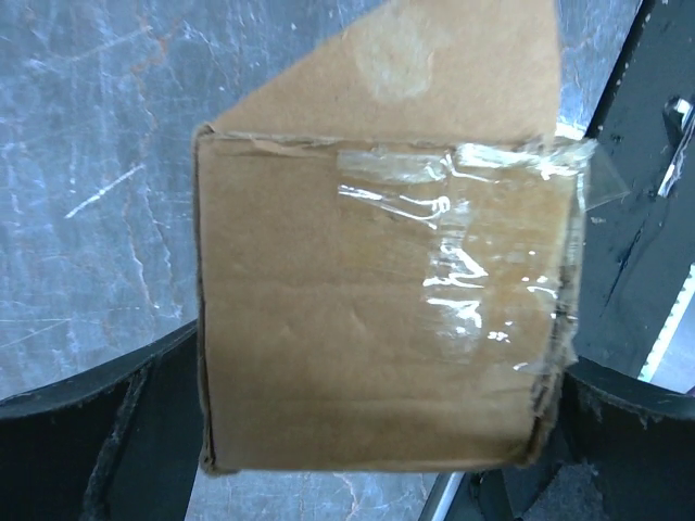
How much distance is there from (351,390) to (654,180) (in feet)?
1.108

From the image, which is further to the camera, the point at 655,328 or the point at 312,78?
the point at 655,328

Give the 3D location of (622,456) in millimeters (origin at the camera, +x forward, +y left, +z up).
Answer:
(65, -42, -30)

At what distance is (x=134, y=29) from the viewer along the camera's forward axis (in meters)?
0.275

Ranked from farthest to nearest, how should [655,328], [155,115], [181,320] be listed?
[655,328] → [181,320] → [155,115]

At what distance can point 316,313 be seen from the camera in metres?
0.072

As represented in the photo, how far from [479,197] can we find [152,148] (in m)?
0.279

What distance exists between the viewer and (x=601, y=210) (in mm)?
317

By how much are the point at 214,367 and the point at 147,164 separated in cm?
26.6

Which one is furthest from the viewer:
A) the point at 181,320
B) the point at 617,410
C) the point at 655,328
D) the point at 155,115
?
the point at 655,328

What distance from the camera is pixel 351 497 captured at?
361 millimetres

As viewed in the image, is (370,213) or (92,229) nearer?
(370,213)

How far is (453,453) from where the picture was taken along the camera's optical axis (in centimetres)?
7.9

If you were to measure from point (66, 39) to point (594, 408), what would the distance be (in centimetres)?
34.8

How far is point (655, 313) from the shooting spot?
0.336 m

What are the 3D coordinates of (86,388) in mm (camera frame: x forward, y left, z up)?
(72, 46, -22)

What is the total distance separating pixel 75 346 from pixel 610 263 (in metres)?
0.413

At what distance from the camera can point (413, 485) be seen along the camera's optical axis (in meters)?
0.363

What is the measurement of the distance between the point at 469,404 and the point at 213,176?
5.9cm

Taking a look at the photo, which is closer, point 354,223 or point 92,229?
point 354,223

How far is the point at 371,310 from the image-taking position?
72mm

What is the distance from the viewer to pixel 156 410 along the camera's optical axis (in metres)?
0.088

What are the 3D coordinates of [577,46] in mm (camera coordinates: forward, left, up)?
(293, -155, 150)
